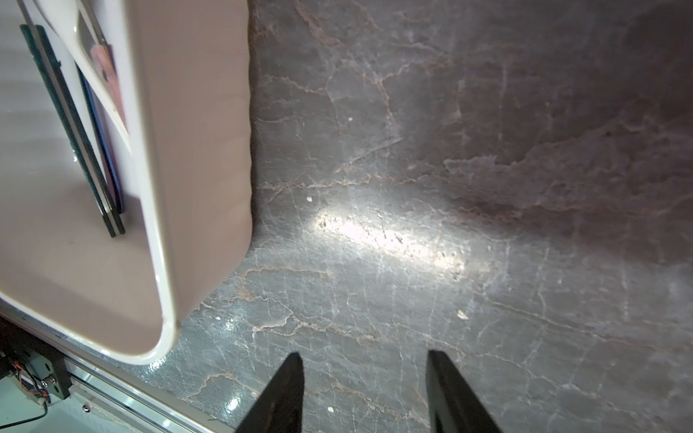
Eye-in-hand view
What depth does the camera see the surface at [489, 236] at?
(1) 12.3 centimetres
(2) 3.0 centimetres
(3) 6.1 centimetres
(1) 12.3 centimetres

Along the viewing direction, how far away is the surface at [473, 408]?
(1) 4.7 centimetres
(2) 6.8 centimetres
(2) 6.8 centimetres

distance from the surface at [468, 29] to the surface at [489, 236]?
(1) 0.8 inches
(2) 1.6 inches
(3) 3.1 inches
(3) 3.1 inches

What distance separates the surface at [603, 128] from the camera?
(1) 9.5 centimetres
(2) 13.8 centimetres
(1) 9.5 centimetres

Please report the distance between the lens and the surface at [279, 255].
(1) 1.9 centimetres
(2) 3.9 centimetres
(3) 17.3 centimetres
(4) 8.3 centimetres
(3) 17.3 centimetres

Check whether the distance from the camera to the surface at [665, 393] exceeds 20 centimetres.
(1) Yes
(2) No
(2) No

